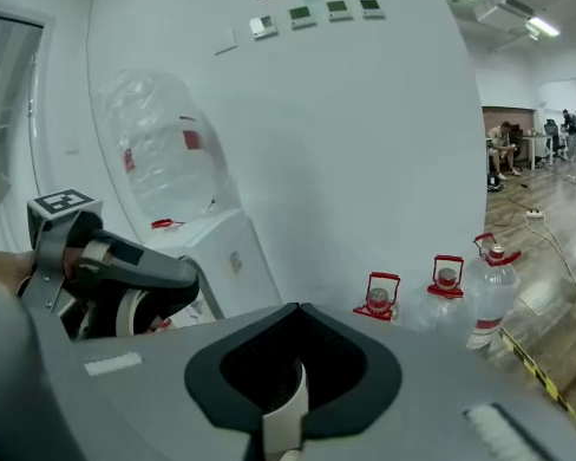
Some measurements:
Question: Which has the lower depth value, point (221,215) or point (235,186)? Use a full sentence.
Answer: When point (221,215) and point (235,186) are compared by distance to the camera, the closer is point (221,215).

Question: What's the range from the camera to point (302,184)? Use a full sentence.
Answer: In camera coordinates, point (302,184) has a depth of 23.0 inches.

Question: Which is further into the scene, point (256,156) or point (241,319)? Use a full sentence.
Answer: Between point (256,156) and point (241,319), the object deeper in the scene is point (256,156).

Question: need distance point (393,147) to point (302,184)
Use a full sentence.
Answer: A straight line from point (393,147) to point (302,184) would be 13.2 inches long.

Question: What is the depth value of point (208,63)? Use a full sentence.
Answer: Point (208,63) has a depth from the camera of 17.7 inches.

